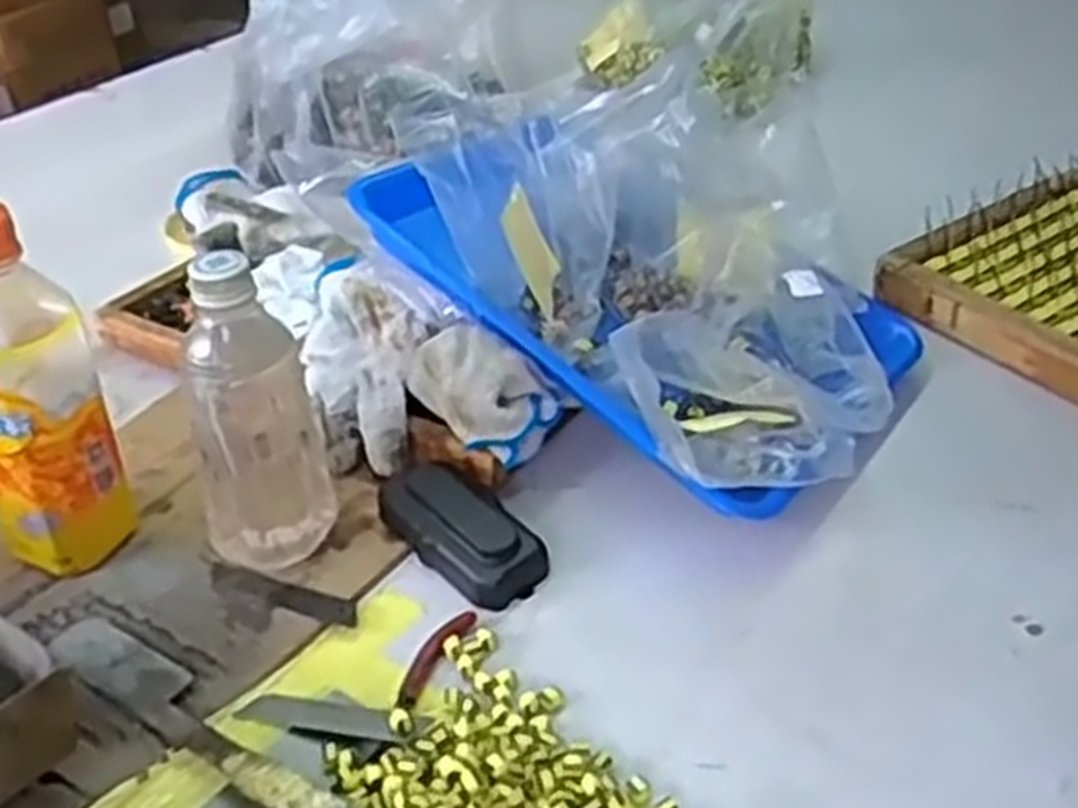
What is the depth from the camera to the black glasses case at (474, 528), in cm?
67.8
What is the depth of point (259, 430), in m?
0.61
